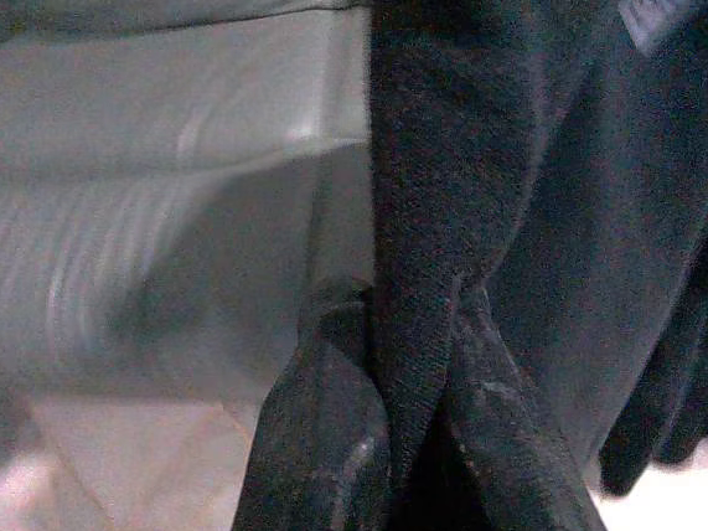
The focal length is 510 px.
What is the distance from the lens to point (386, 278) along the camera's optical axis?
2.50 inches

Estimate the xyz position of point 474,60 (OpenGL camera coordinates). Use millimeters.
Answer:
(15, 26, -63)

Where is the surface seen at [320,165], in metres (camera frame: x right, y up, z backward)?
(-0.035, 0.105, -0.526)

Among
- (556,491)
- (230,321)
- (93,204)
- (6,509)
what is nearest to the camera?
(556,491)

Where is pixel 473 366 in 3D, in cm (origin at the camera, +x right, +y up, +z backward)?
(1.5, -1.2, -6.2)

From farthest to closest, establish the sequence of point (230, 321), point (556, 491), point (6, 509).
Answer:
1. point (6, 509)
2. point (230, 321)
3. point (556, 491)

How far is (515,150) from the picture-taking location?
0.210 feet

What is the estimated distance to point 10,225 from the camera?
0.531 metres

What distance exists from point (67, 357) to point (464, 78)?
513mm

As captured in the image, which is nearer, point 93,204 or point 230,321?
point 230,321

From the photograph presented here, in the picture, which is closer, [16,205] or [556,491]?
[556,491]

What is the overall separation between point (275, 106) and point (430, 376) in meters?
0.578

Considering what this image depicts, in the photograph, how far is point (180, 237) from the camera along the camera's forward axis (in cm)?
48.5

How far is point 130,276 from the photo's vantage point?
1.543 ft

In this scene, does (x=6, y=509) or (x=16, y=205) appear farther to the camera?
(x=6, y=509)

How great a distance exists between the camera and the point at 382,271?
0.064 m

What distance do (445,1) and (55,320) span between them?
1.668ft

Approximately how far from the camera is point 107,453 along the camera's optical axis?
0.849m

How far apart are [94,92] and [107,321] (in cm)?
35.6

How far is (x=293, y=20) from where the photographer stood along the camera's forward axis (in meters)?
0.704

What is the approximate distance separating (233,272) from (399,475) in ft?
1.353

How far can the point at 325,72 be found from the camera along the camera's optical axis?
62.7 centimetres
